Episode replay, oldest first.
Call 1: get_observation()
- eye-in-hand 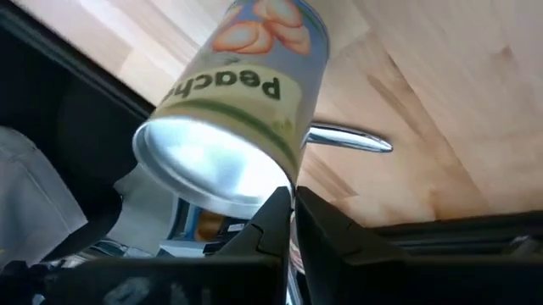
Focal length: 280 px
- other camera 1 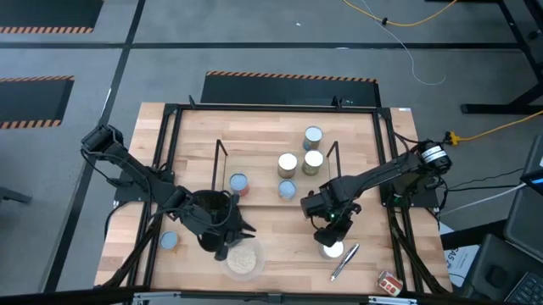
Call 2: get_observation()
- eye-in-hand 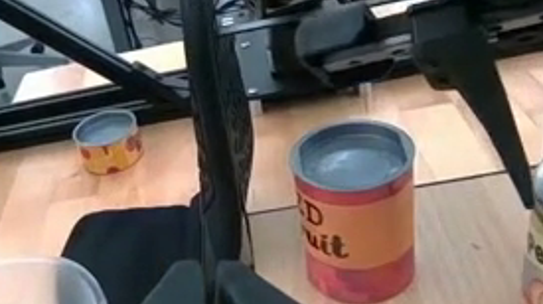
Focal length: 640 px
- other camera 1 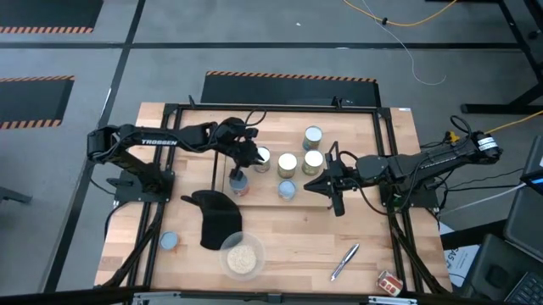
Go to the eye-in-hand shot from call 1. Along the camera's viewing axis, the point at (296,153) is 10 cm out.
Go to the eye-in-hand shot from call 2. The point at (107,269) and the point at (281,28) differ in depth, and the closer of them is the point at (107,269).
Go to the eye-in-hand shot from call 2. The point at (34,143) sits 68 cm from the camera.
